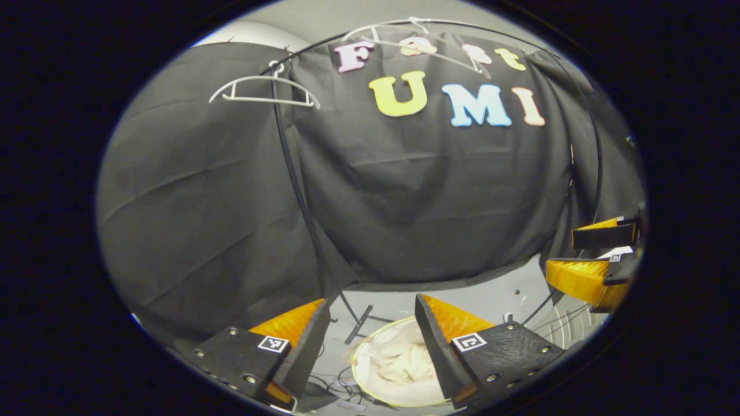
Query: Please tell me the depth of point (220,175) as seen from the camera.
(A) 60.7cm
(B) 27.7cm
(C) 12.6cm
(D) 5.7cm
Result: A
Query: Please determine how far apart point (320,210) and the curved black rack rail at (290,167) are.
(A) 57.8cm
(B) 40.9cm
(C) 81.7cm
(D) 28.9cm
Result: A
Query: Using depth, how far is point (220,175) from point (487,291)?
(A) 452.9cm
(B) 153.4cm
(C) 263.5cm
Result: B
Query: Which of point (487,291) and the curved black rack rail at (290,167) is at the front, depth-wise?
(A) the curved black rack rail at (290,167)
(B) point (487,291)
Result: A
Query: depth of point (229,264)
(A) 63.5cm
(B) 113.9cm
Result: A
Query: Which is the far one, point (214,238) or point (387,215)?
(A) point (214,238)
(B) point (387,215)
Result: B
Query: From where this photo was taken, how far away is point (477,128)?
(A) 126.7cm
(B) 74.0cm
Result: B
Query: What's the depth to point (320,210)?
(A) 50.3cm
(B) 108.5cm
(C) 234.2cm
(D) 23.3cm
Result: B
